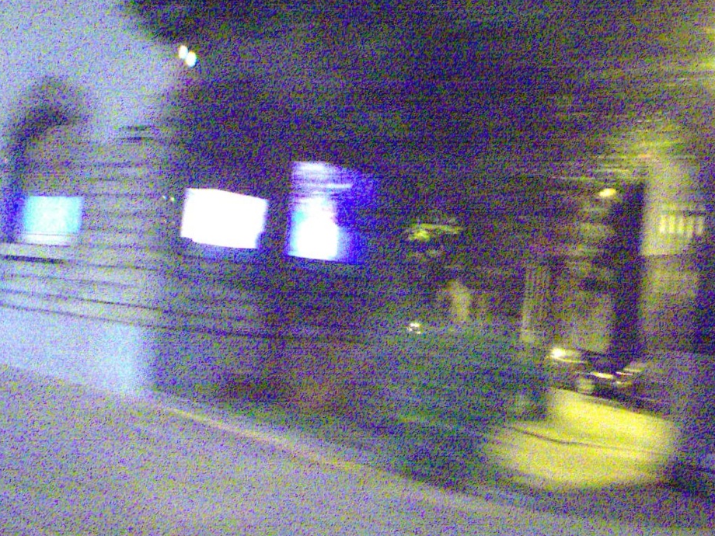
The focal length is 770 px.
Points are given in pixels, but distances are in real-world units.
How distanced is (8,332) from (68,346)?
1259 mm

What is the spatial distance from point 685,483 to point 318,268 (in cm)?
522

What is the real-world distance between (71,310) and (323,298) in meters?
2.98

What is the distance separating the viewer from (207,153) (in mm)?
9392

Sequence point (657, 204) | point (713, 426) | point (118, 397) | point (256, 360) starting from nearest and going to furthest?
point (713, 426) < point (118, 397) < point (256, 360) < point (657, 204)

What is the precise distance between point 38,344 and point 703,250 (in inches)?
313

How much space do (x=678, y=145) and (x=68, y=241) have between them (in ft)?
24.3

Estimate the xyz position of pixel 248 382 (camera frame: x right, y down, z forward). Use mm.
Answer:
(-1274, 1329, 9337)

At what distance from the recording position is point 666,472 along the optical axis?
807 cm

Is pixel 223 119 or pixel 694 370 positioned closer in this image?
pixel 694 370

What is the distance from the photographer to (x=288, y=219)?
969cm

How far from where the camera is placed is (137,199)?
30.0 feet

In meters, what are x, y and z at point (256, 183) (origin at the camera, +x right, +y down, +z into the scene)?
(-1.20, -0.99, 9.75)

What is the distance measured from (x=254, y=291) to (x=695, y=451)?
5399 millimetres

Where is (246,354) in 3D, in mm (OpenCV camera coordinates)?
(-1284, 999, 9319)

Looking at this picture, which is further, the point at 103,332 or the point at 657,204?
the point at 657,204

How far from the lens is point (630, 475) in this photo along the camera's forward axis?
867 centimetres

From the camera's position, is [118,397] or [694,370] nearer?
[694,370]

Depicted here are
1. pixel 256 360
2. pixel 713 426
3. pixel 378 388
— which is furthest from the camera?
pixel 256 360

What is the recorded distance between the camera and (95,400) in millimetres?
8535

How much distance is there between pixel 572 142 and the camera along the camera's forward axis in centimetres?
750

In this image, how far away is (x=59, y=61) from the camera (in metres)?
10.3

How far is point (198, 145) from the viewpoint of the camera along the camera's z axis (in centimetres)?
903
